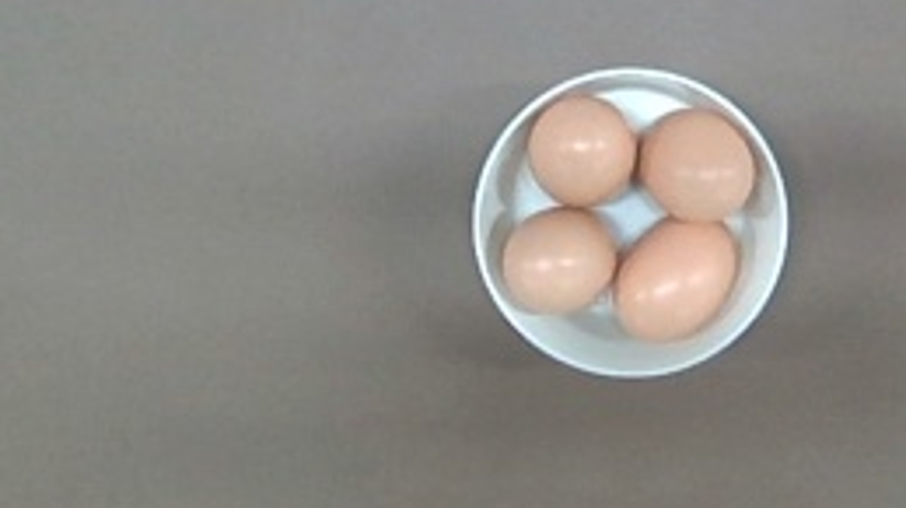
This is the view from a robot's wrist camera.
Prompt: Am I right that the bowl at [582, 341] is wider than 200 mm? True or false?
Response: false

Prompt: is the tan-orange egg at [582, 141] thinner than 90 mm across
True or false?
Response: true

Prompt: distance camera the bowl at [582, 341]
Use mm.
Response: 528

